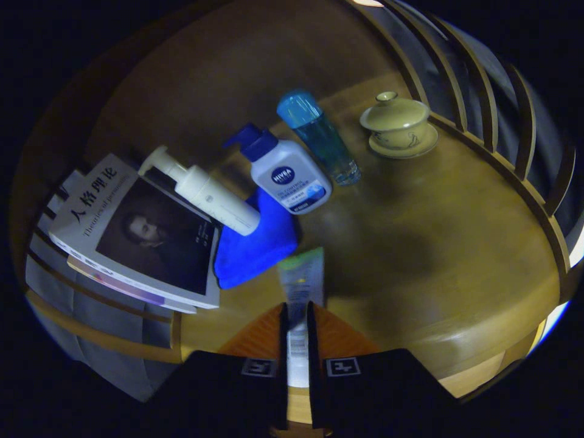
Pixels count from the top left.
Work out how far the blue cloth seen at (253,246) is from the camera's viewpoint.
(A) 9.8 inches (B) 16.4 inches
(A) 9.8 inches
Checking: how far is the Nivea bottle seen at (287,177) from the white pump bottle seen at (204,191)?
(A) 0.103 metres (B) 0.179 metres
(A) 0.103 metres
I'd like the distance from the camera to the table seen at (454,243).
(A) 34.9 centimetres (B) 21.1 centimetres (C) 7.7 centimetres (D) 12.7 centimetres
(D) 12.7 centimetres
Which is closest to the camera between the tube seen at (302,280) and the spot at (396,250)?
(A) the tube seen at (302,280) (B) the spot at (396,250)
(B) the spot at (396,250)
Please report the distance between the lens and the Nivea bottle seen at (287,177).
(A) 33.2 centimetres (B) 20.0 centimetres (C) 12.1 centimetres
(B) 20.0 centimetres
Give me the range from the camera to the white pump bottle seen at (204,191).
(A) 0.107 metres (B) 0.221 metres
(B) 0.221 metres
